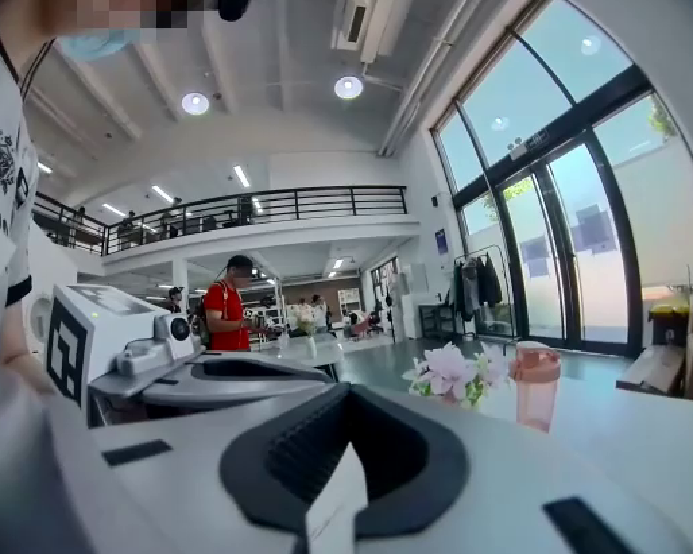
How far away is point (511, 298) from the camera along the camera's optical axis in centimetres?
247.6

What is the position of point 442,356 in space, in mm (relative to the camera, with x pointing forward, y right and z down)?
(342, 181, 149)

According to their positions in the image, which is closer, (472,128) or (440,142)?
(472,128)

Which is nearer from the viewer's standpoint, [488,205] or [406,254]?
[488,205]

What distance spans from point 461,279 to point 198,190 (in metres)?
5.752

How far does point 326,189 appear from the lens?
4309 mm

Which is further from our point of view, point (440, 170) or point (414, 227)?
point (414, 227)

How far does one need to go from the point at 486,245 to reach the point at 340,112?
4243 mm

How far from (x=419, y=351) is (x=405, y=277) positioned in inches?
75.89

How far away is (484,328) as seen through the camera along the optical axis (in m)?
3.029

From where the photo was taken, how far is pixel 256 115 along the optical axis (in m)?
3.621

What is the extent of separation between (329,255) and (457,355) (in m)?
5.038

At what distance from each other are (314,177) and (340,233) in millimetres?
1477

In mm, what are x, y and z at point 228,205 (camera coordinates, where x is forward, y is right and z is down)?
(3987, -2552, -1566)

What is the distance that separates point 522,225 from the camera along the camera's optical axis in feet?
7.439

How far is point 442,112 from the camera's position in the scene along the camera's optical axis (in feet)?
10.409

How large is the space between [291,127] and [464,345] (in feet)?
18.119

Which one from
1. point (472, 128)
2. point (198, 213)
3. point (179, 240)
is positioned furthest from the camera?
point (198, 213)

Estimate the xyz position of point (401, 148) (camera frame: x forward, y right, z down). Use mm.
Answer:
(4449, 1305, -3148)

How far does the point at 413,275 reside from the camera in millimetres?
4455

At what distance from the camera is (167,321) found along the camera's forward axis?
0.382 ft

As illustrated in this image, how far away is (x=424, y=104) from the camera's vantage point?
3.229m

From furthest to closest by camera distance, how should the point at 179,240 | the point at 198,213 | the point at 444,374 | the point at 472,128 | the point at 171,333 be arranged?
the point at 198,213, the point at 179,240, the point at 472,128, the point at 444,374, the point at 171,333
